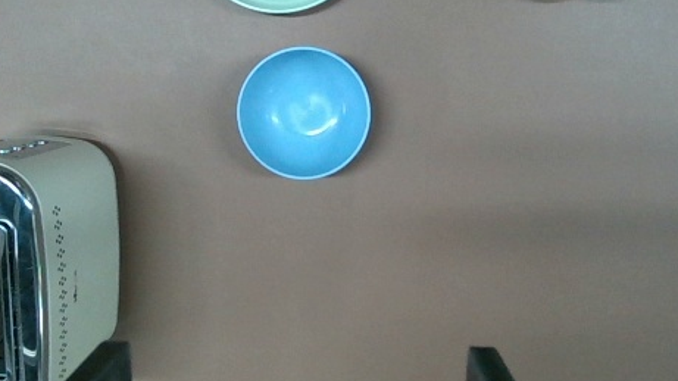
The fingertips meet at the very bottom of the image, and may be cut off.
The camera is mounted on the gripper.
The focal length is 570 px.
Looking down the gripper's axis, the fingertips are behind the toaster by 0.312 m.
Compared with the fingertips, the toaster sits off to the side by 0.257 m to the left.
